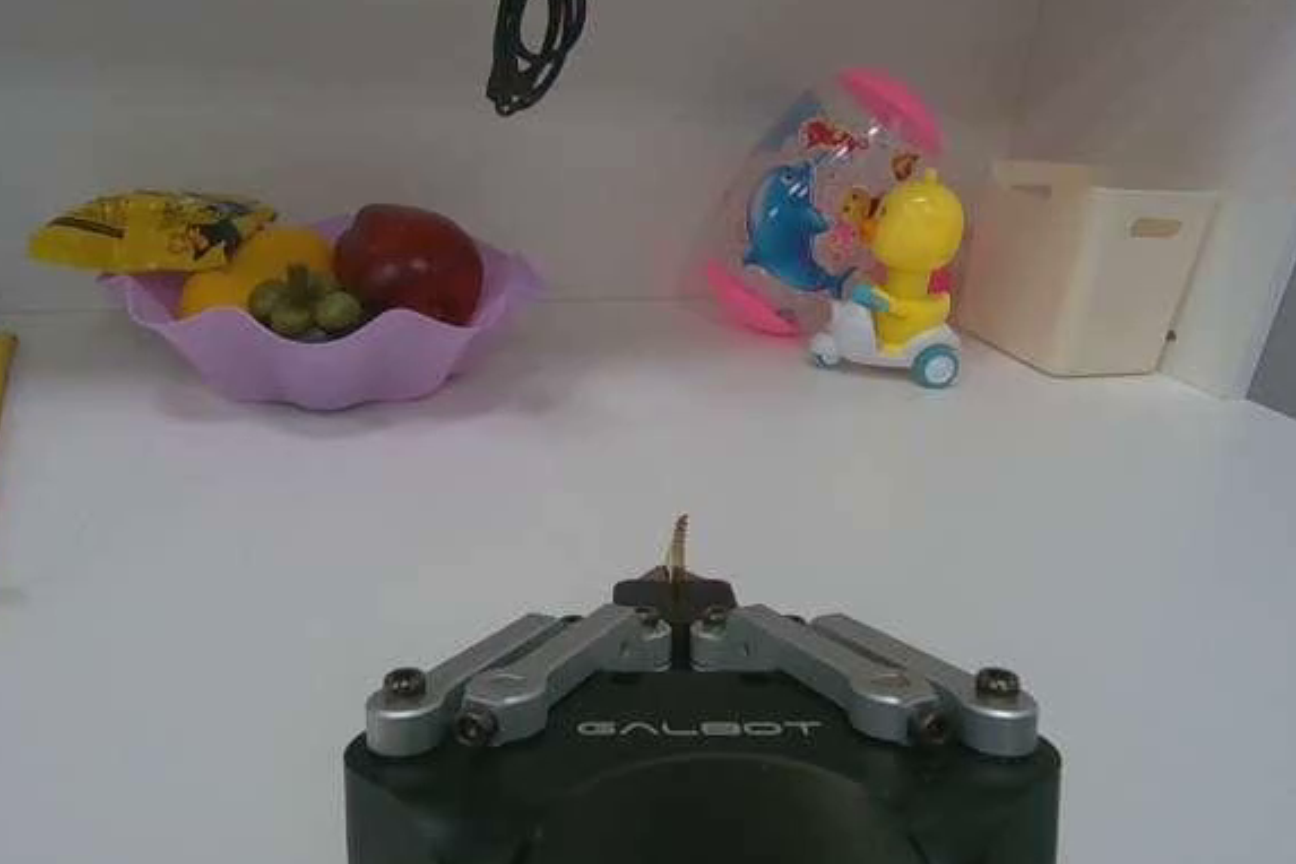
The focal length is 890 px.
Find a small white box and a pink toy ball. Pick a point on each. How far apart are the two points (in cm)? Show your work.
Small white box: pixel (1080, 265), depth ≈ 53.7 cm
Pink toy ball: pixel (783, 254), depth ≈ 54.4 cm
Offset across the image ≈ 18.0 cm
Depth offset = 54.4 − 53.7 = 0.7 cm
Total distance = √(offset across the image² + depth offset²) = √(18.0² + 0.7²) = 18.0 cm
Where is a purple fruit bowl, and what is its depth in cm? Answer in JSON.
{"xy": [401, 356], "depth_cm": 41.3}
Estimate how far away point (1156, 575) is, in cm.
35.4
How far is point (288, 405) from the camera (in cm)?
42.8
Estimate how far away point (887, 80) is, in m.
0.556
